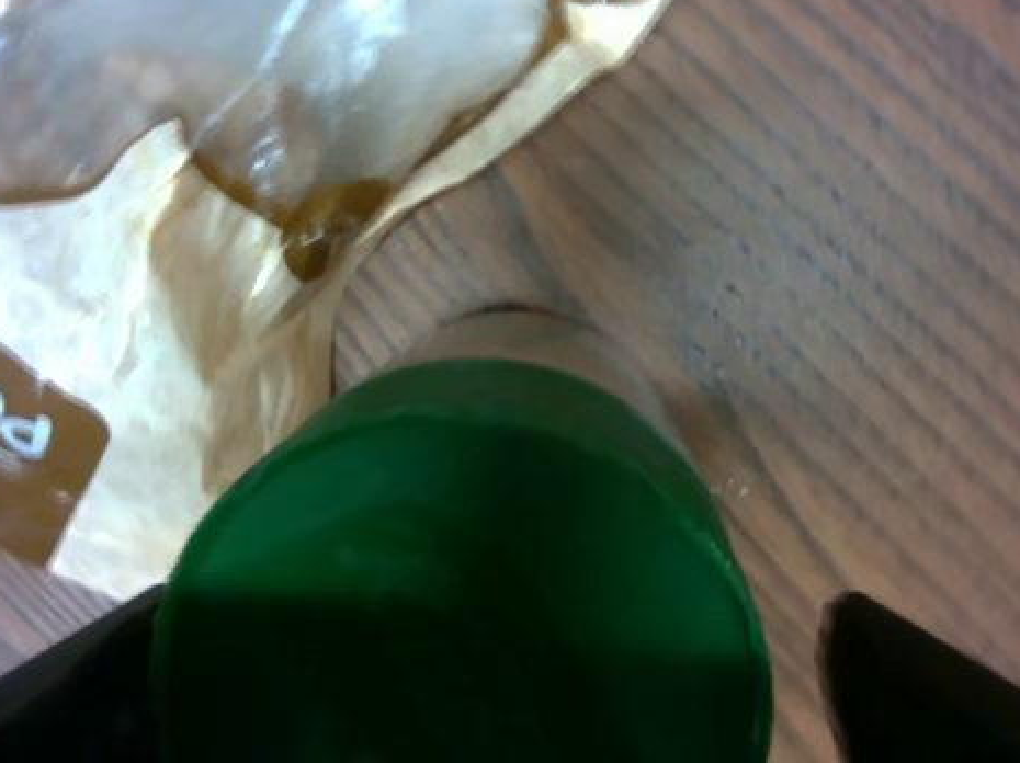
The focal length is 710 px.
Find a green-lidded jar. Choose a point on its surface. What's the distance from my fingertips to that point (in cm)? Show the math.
Where the fingertips would meet: at (525, 626), depth ≈ 9.5 cm
Green-lidded jar: at (457, 588), depth ≈ 7.0 cm
Forward = object depth − fingertip depth = 7.0 − 9.5 = -2.5 cm
Right of the fingertips ≈ -0.7 cm
Down from the fingertips ≈ -1.3 cm
Straight-line distance = √(forward² + right² + down²) = √((-2.5)² + (-0.7)² + (-1.3)²) = 2.9 cm
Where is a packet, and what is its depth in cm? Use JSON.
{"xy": [126, 174], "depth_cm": 11.3}
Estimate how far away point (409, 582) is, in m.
0.07
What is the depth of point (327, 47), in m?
0.12
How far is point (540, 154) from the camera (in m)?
0.14
